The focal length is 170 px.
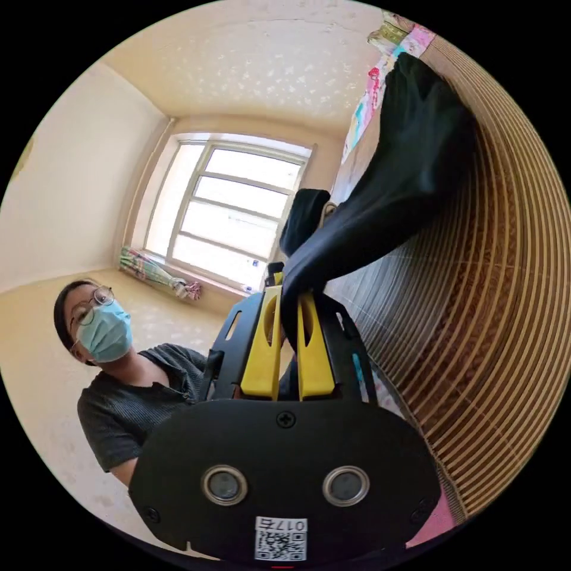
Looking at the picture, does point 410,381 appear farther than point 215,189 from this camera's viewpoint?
No

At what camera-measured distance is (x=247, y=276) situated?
259.9 cm

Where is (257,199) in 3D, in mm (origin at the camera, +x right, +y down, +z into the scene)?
(-398, -1460, 2378)

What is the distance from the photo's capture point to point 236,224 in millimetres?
2470

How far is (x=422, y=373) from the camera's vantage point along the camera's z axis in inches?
4.81

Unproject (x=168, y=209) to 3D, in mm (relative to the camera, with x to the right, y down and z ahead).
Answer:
(-2095, -1530, 2418)

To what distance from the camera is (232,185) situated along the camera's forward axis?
2.333m

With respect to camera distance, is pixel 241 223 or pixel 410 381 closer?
pixel 410 381

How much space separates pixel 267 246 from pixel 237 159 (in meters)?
1.640

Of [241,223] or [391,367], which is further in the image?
[241,223]

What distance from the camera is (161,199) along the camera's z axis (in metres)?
2.373

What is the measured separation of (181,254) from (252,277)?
4.494ft

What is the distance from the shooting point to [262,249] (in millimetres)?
2527

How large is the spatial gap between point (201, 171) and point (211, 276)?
74.13 inches

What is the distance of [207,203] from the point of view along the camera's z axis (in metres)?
2.378

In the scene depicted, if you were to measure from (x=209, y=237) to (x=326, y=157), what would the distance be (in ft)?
7.241

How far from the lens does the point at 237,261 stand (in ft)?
8.451

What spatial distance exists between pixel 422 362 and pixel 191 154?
3.810 meters

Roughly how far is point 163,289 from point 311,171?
3019 millimetres

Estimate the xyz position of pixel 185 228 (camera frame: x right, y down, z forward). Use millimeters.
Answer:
(-1679, -1116, 2485)

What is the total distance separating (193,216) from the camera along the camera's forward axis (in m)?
2.446
